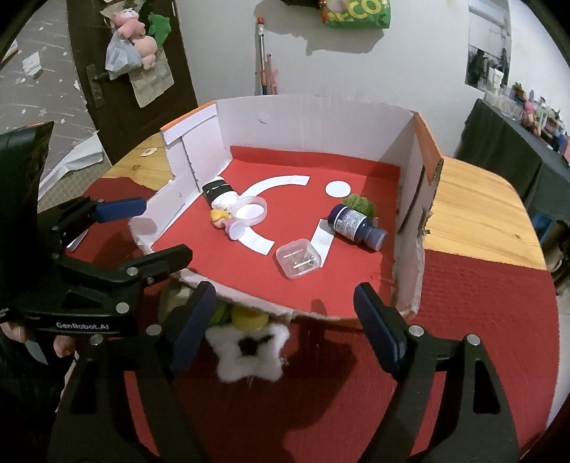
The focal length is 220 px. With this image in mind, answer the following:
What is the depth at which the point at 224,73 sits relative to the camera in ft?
3.656

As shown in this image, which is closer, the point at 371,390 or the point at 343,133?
the point at 371,390

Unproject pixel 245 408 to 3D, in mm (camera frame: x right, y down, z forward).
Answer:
(-31, 142, 125)

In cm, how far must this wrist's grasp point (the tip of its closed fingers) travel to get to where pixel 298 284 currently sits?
6.8

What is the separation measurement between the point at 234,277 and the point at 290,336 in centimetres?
7.8

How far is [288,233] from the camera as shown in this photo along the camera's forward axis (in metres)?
0.239

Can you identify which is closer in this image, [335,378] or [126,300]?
[126,300]

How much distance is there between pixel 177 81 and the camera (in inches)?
42.77

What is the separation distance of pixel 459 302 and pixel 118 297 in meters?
0.278

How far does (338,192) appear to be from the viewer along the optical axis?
27.4 cm

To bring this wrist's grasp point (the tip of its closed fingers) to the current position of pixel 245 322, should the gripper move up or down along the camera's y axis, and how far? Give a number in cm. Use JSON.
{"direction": "down", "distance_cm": 4.2}

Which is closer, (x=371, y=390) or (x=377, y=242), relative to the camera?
(x=371, y=390)

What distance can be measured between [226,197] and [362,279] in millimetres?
184

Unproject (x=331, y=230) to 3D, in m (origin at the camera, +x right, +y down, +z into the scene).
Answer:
(0.050, 0.004, 0.235)

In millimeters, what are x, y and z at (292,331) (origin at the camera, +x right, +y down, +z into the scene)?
(6, 88, 169)

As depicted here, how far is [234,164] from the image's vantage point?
344 millimetres

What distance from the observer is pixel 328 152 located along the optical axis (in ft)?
0.951

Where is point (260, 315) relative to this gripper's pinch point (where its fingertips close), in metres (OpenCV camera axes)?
(-0.021, 0.036, 0.041)

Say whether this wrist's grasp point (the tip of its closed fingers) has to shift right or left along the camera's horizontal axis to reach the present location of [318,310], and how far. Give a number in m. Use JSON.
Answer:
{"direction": "right", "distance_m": 0.027}

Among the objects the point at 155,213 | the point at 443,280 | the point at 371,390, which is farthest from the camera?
the point at 155,213

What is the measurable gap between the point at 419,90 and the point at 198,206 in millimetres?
1154

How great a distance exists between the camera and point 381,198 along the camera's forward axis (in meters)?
0.256

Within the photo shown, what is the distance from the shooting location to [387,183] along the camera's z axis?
273 millimetres

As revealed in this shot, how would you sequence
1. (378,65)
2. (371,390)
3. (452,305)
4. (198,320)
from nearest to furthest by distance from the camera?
(198,320), (371,390), (452,305), (378,65)

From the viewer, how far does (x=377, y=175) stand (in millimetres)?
278

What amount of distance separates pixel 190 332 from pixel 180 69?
161.5 cm

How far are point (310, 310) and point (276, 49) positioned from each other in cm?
127.0
